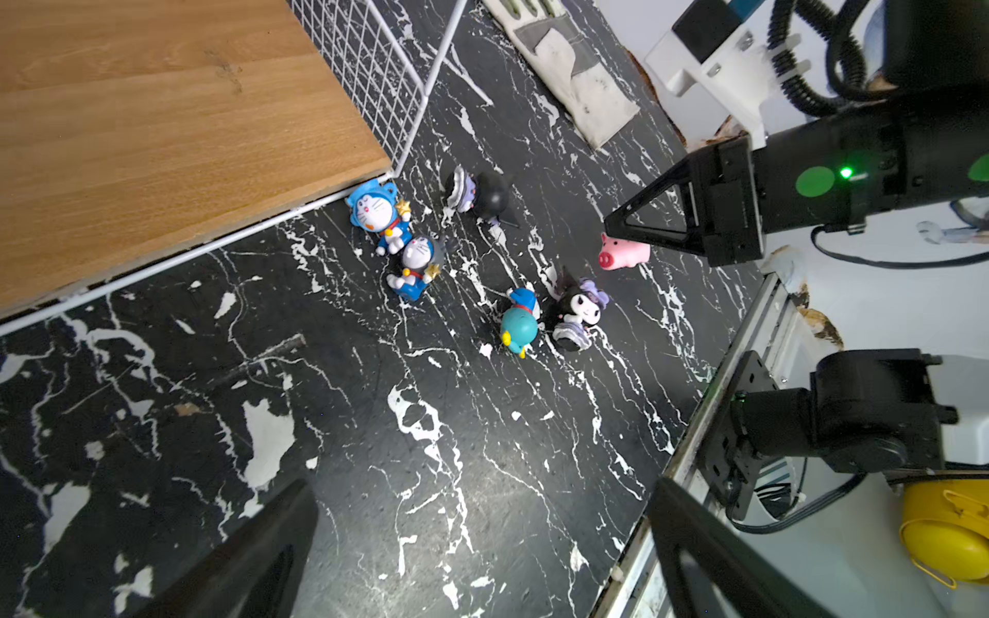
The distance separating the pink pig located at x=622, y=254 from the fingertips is 0.234 metres.
